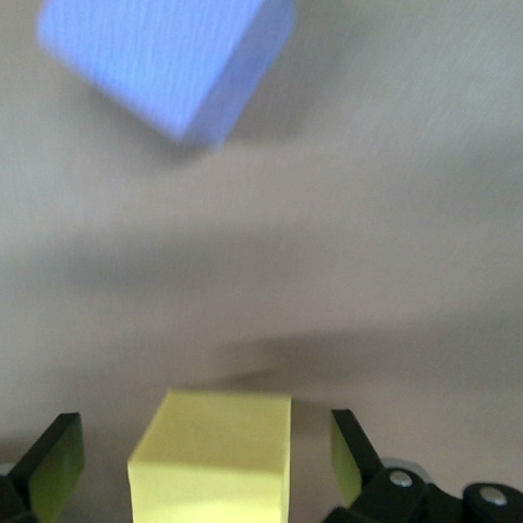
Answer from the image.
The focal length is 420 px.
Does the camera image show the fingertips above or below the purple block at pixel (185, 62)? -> below
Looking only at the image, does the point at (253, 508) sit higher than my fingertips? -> nope
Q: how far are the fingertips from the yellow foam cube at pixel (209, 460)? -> approximately 2 centimetres
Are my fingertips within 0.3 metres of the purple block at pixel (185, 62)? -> yep
